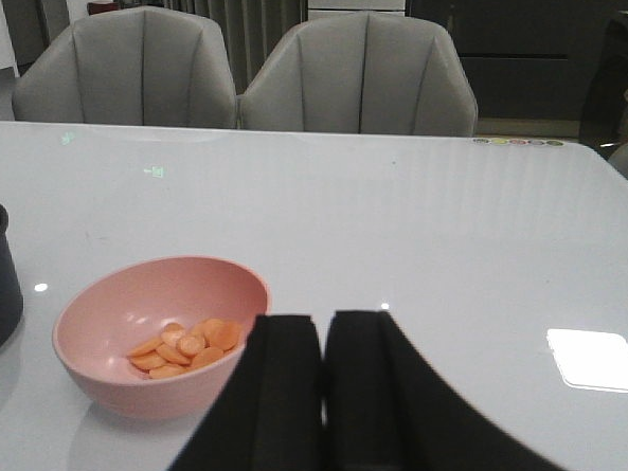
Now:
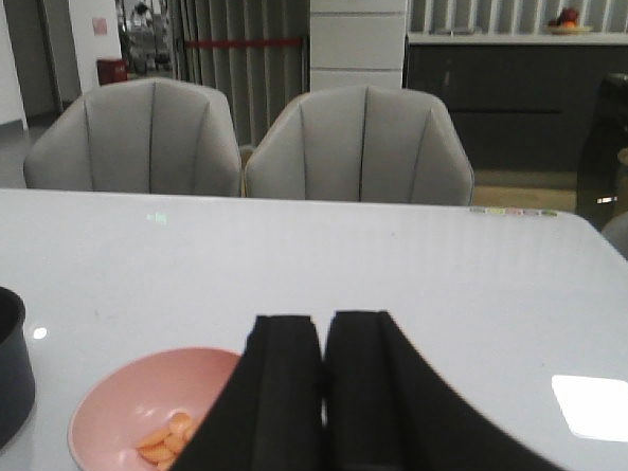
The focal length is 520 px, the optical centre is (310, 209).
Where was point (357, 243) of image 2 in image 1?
[357, 171]
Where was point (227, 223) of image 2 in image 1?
[222, 152]
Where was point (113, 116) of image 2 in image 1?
[102, 47]
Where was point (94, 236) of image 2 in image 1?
[84, 163]
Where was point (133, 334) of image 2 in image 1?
[125, 254]
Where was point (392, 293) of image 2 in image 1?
[393, 216]
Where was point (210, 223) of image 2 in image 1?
[204, 152]
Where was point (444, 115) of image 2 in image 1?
[448, 45]
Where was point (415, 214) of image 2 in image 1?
[417, 143]
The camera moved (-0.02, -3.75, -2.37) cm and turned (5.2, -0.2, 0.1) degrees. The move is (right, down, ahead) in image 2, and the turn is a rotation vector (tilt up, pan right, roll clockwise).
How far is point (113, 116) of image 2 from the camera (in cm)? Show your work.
Match in image 1: (102, 47)
Lens distortion: small
Corrected for the turn = (102, 47) rotated by (-5.2, 0.2, -0.1) degrees = (109, 98)
Parallax in y = 98 - 116 = -18 px
Pixels from centre = 98 - 209 = -111 px
Depth = (focal length × move down - pixels from centre × move ahead) / parallax = (520 × (-3.75) - (-111) × (-2.37)) / (-18) = (-1950 - 263.07) / (-18) = -2213.07 / (-18) = 122.9 cm
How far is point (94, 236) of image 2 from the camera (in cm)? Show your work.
Match in image 1: (84, 163)
Lens distortion: small
Corrected for the turn = (84, 163) rotated by (-5.2, 0.2, -0.1) degrees = (87, 211)
Parallax in y = 211 - 236 = -25 px
Pixels from centre = 211 - 209 = 2 px
Depth = (focal length × move down - pixels from centre × move ahead) / parallax = (520 × (-3.75) - 2 × (-2.37)) / (-25) = (-1950 - (-4.74)) / (-25) = -1945.26 / (-25) = 77.8 cm
